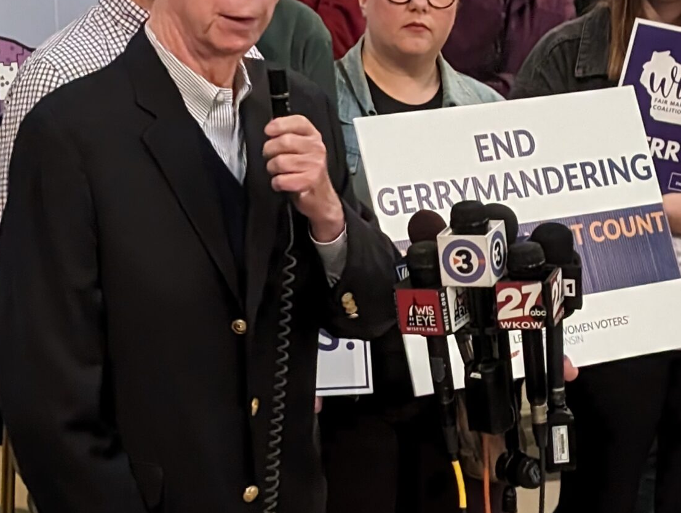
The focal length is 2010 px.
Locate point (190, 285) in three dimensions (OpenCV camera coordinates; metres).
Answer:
(-0.22, 0.04, 3.00)

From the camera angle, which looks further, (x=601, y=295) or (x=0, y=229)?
(x=601, y=295)

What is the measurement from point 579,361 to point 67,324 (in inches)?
54.2

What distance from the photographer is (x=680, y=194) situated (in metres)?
4.26

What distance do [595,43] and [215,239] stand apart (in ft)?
5.20

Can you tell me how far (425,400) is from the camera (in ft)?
13.8

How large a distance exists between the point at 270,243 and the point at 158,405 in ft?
0.96

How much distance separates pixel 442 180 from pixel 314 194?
950mm

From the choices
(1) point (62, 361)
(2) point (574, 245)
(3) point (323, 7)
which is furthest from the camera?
(3) point (323, 7)

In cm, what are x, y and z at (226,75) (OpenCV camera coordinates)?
(-18, -28, 307)

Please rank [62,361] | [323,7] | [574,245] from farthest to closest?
1. [323,7]
2. [574,245]
3. [62,361]

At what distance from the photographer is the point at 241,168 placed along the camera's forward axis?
3.09 m

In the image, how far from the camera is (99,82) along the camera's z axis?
9.97 feet

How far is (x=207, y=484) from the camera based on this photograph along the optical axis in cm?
303

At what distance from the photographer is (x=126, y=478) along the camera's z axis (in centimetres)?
297

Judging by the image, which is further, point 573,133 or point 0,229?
point 573,133

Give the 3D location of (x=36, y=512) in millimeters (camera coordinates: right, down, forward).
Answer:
(-470, 394, 3130)

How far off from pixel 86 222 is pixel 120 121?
0.16m

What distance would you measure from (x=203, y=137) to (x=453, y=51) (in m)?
3.00

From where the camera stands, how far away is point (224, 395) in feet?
9.95

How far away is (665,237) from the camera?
4123 mm

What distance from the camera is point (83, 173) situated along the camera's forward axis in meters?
2.98

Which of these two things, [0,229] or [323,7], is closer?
[0,229]
